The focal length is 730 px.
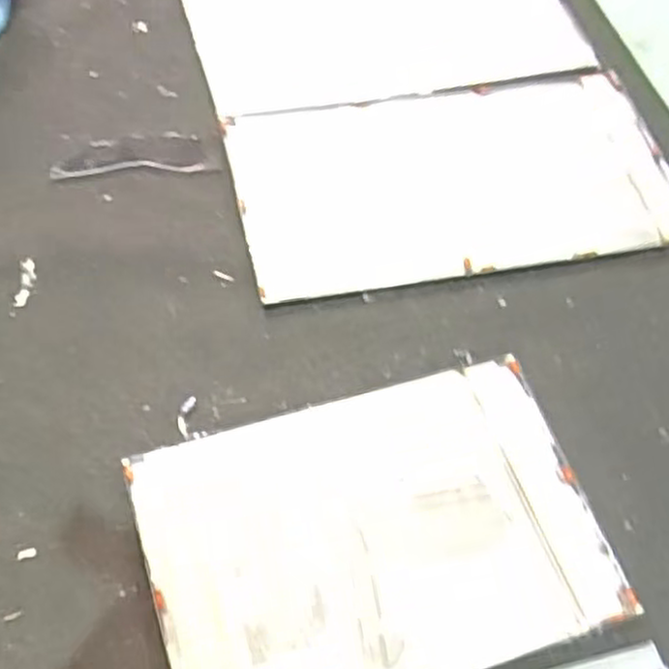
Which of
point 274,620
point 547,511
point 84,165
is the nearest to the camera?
point 274,620

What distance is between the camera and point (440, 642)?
1.29 metres

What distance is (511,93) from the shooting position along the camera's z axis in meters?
1.96

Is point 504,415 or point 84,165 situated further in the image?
point 84,165

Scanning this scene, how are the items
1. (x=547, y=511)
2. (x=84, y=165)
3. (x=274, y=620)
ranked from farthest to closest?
(x=84, y=165) → (x=547, y=511) → (x=274, y=620)

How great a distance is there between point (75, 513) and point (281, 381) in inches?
19.05

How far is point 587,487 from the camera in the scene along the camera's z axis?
1484 millimetres

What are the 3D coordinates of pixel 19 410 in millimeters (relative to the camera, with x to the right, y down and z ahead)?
(-634, 153, 1430)

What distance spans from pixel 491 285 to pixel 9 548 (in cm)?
112.9

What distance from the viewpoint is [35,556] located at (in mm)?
1293

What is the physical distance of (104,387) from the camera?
4.822ft

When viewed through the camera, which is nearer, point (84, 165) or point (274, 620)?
point (274, 620)

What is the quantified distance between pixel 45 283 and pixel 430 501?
94.6 centimetres

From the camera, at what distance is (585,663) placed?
128.8 centimetres

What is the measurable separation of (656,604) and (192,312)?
1089 millimetres

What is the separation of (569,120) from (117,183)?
1.11m

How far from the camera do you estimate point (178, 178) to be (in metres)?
1.75

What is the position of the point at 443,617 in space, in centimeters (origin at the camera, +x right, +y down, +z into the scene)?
(19.9, 51.4, 131.8)

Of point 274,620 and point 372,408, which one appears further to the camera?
point 372,408

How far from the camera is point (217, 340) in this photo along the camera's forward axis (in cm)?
155.6

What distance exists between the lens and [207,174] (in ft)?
5.77

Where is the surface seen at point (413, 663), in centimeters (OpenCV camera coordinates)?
(14.0, 57.8, 126.2)

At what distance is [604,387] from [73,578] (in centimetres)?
114.3
